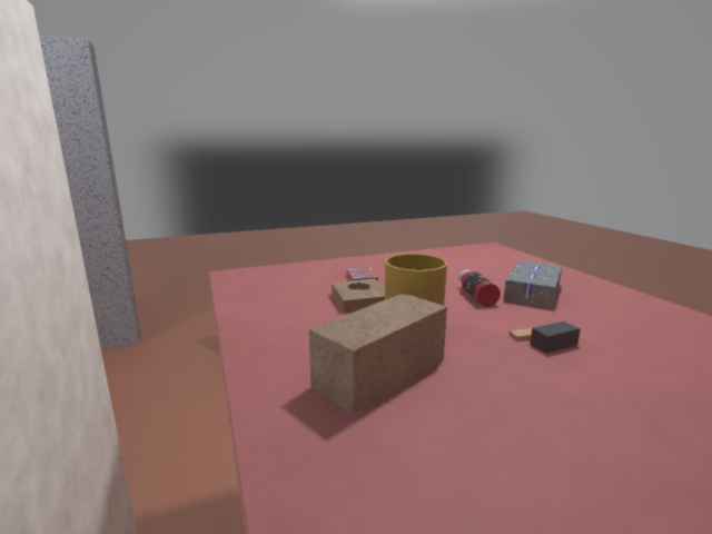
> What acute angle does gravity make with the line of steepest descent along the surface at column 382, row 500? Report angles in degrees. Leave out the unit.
90
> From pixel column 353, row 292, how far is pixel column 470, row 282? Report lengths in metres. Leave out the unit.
0.22
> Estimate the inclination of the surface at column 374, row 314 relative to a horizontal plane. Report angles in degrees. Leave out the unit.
0
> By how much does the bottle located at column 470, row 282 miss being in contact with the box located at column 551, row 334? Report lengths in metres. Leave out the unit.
0.14
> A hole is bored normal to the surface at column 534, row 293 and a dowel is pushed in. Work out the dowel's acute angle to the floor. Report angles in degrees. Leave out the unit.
0
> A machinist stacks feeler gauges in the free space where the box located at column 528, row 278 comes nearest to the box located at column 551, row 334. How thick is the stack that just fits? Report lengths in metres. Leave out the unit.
0.11
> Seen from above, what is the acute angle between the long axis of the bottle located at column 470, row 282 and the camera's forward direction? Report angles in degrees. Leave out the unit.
8
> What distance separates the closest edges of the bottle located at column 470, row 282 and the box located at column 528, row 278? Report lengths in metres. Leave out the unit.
0.02
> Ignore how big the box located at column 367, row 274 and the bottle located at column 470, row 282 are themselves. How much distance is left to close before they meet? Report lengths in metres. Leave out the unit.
0.17
